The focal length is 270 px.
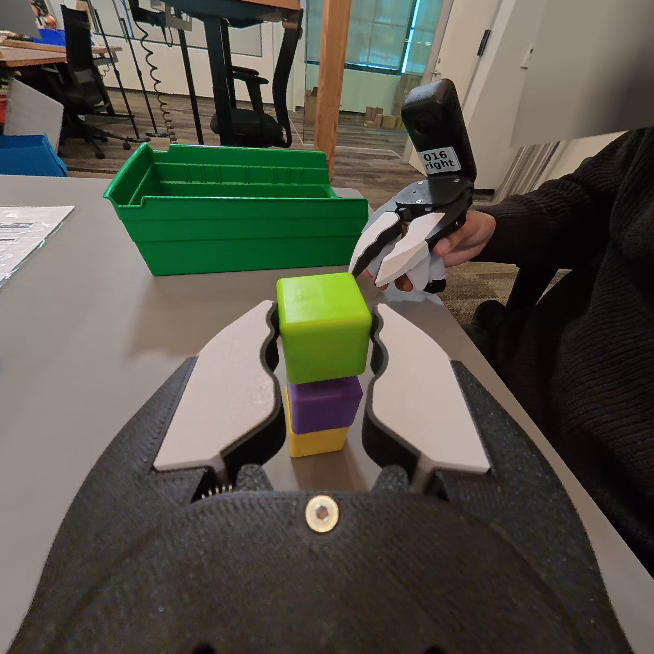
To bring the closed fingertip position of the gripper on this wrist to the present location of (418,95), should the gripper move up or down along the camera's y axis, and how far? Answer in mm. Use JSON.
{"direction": "up", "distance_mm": 188}

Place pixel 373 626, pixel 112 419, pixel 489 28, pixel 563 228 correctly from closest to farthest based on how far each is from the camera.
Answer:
pixel 373 626
pixel 112 419
pixel 563 228
pixel 489 28

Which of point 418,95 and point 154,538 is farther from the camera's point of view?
point 418,95

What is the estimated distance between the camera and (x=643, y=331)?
0.767 ft

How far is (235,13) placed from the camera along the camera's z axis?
3.872ft

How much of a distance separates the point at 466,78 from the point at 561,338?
333.9cm

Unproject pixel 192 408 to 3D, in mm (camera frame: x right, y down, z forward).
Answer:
(-36, 22, 75)

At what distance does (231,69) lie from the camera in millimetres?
1894

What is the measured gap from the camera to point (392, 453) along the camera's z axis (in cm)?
6.9

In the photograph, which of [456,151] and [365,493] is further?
[456,151]

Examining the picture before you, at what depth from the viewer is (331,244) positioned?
37.5cm

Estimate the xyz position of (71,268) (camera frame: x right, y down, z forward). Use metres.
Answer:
(-0.321, -0.074, 0.345)

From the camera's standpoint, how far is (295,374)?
13.7 cm

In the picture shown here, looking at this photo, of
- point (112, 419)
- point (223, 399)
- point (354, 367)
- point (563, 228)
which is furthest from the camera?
point (563, 228)

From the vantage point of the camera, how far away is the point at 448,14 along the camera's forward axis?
2679mm

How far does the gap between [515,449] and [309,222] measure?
1.067 feet

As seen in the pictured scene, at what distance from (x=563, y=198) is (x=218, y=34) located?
1.645 m

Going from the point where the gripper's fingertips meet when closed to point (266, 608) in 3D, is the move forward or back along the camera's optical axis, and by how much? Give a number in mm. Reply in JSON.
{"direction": "back", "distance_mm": 104}

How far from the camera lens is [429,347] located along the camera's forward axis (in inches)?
3.85

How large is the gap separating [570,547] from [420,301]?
0.338 meters

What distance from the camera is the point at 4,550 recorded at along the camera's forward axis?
158 mm

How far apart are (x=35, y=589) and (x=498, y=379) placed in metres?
0.373

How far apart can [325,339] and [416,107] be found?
0.237 metres

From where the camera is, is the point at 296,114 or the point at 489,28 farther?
the point at 296,114

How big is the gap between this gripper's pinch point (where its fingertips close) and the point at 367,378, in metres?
0.146

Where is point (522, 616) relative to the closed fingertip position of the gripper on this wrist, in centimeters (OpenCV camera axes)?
(2.9, 5.1, -10.5)

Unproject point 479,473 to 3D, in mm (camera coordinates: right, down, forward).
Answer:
(34, 32, 61)
